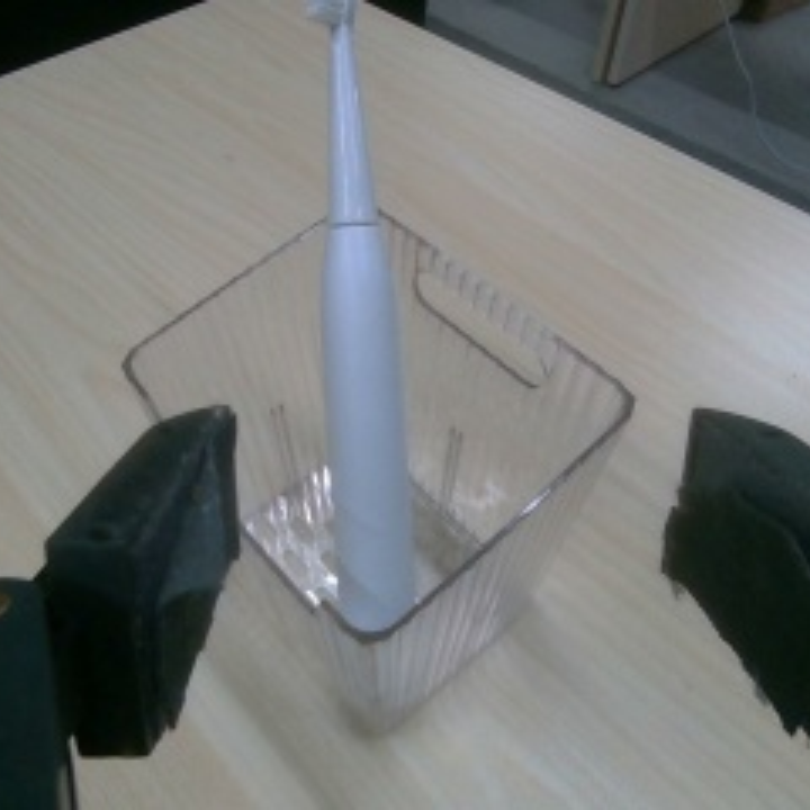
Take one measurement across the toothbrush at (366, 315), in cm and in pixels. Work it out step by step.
Actual size ≈ 2.2 cm
Edges: (323, 318), (398, 314)
Apparent size = √((398 - 323)² + (318 - 314)²) = 75 px
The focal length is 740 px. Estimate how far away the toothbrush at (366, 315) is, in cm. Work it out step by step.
Depth = focal length × actual size / apparent size = 740 × 2.2 / 75 = 21.7 cm
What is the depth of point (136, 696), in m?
0.069
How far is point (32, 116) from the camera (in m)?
0.471
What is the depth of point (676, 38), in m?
1.782
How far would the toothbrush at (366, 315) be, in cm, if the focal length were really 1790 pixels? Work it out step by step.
Depth = focal length × actual size / apparent size = 1790 × 2.2 / 75 = 52.5 cm
